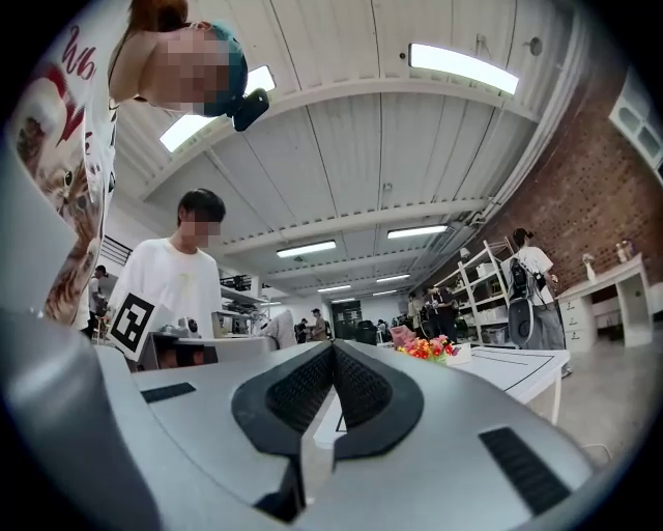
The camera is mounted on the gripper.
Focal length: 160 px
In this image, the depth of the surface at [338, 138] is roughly 1.51 m.
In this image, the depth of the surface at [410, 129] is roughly 1.39 m.
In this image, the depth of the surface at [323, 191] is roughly 2.25 m.
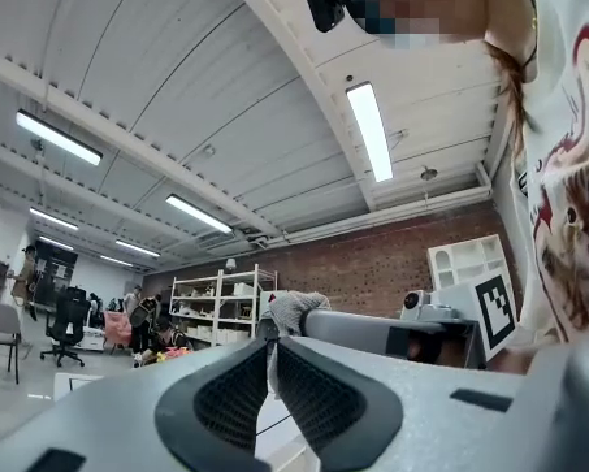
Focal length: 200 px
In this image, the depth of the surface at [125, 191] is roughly 2.74 m.
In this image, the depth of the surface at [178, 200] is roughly 2.45 m.
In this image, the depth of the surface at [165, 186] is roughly 2.74 m.
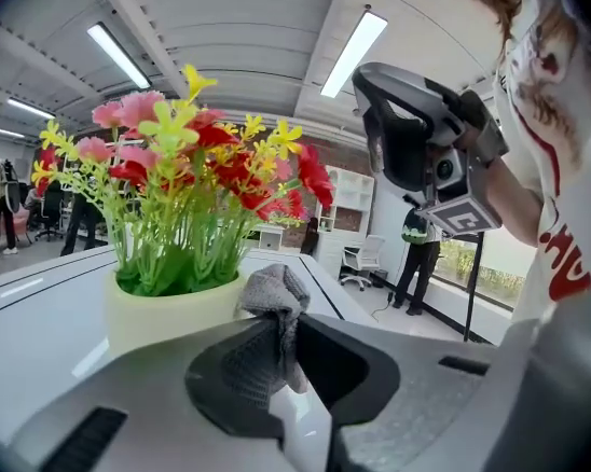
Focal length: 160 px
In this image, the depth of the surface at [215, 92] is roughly 2.10 m.
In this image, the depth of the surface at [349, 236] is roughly 3.16 m.
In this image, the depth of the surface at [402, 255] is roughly 2.52 m.
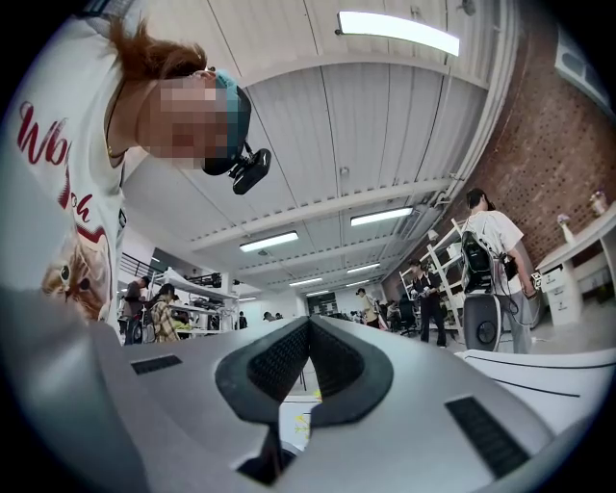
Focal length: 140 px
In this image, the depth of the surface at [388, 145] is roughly 1.69 m.
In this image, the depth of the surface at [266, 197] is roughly 2.28 m.
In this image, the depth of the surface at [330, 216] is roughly 2.94 m.
